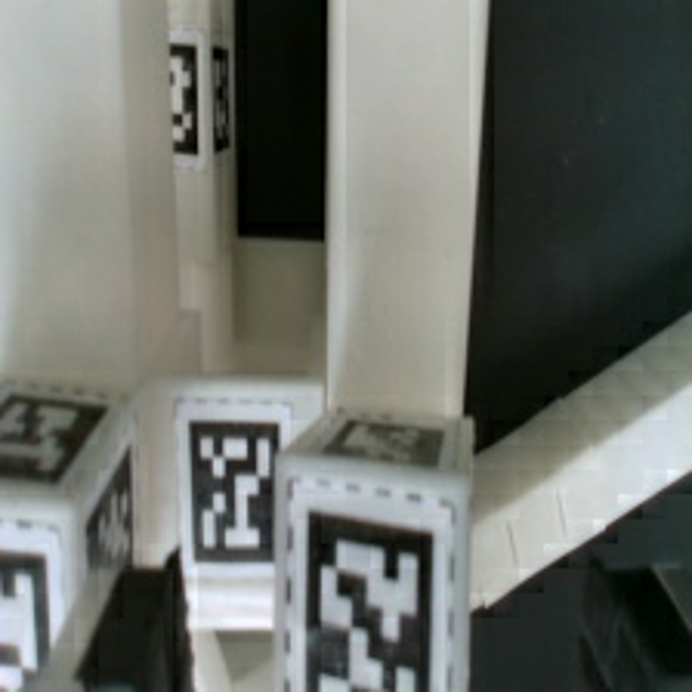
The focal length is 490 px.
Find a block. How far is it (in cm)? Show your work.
Location: (372, 511)
Edge pixels: (278, 550), (467, 553)
Apparent span = sqrt((467 - 278)**2 + (553 - 550)**2) = 189 px
Actual span ~ 3.1 cm
Distance from the camera = focal length * actual span / apparent span = 490 * 3.1 / 189 = 8.0 cm
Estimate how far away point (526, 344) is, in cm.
21.3
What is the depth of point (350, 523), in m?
0.080
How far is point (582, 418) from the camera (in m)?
0.203
